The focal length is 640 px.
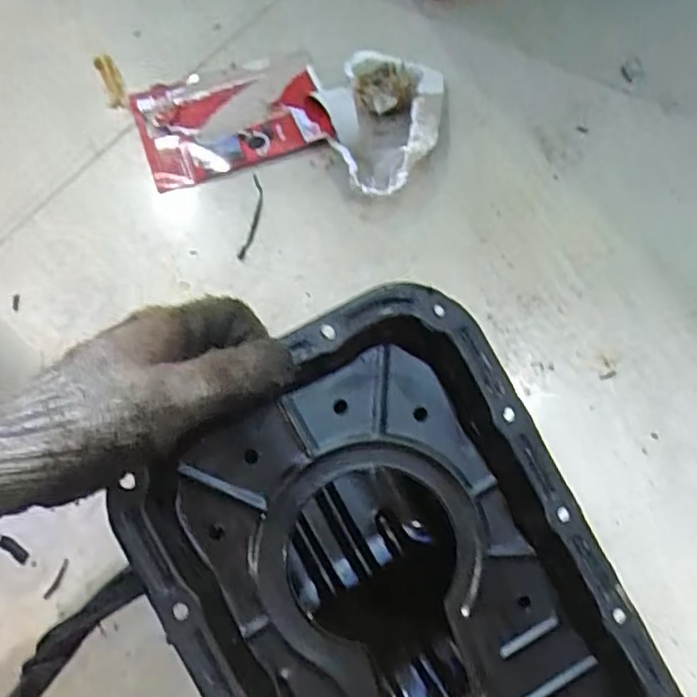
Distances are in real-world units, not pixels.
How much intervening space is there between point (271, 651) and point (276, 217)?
40.1cm

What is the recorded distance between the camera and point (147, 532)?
11.97 inches

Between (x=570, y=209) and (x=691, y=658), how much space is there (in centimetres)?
39.5

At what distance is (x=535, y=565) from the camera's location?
366 mm

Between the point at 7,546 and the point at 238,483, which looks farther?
the point at 7,546

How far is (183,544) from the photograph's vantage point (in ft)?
1.084

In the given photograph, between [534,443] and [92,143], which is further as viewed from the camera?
[92,143]

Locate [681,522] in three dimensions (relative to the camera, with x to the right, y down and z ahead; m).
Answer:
(0.242, 0.127, 0.464)

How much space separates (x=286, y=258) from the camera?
1.920ft

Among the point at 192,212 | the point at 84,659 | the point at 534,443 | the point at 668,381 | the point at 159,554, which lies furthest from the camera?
the point at 192,212

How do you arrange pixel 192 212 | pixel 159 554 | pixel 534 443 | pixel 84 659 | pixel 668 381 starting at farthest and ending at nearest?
pixel 192 212
pixel 668 381
pixel 84 659
pixel 534 443
pixel 159 554

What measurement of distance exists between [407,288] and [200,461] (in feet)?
0.469

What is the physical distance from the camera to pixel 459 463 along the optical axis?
36.7 cm

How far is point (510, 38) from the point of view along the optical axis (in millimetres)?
717

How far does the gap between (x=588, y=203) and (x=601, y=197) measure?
1.4cm

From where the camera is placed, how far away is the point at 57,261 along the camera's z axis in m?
0.580

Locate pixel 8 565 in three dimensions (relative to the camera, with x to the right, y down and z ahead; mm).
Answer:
(-247, 158, 465)

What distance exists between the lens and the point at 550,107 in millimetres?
681

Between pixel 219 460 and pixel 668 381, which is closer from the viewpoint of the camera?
pixel 219 460

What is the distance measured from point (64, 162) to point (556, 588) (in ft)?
1.965

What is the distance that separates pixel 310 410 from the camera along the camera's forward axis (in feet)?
1.160

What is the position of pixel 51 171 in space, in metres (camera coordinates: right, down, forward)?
(-0.303, -0.181, 0.652)

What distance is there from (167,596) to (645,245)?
516mm
